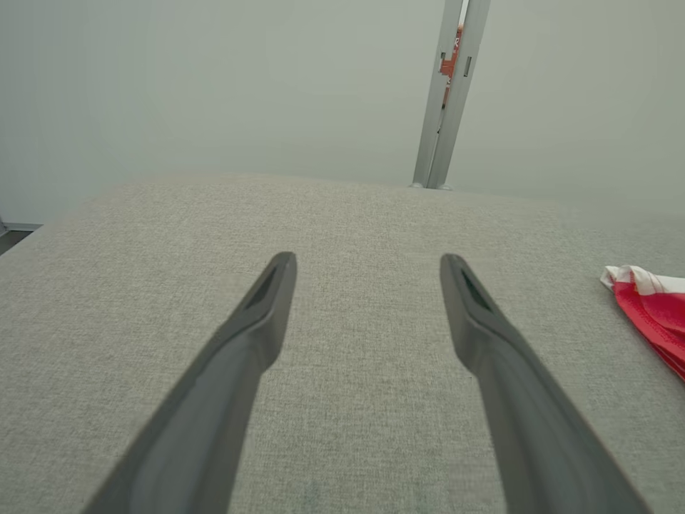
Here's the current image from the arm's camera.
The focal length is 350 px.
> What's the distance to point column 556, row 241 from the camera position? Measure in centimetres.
34.0 centimetres or so.
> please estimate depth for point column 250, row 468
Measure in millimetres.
Around 169 millimetres.
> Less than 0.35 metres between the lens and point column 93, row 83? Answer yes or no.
No.
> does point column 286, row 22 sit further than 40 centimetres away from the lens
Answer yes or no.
Yes.
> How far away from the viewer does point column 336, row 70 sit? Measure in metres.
Roughly 0.638 metres from the viewpoint.
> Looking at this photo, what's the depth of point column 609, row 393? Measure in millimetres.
About 204 millimetres.
